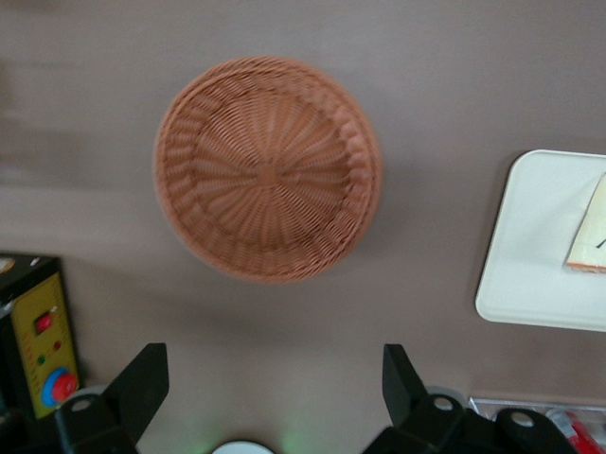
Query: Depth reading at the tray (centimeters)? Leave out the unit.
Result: 55
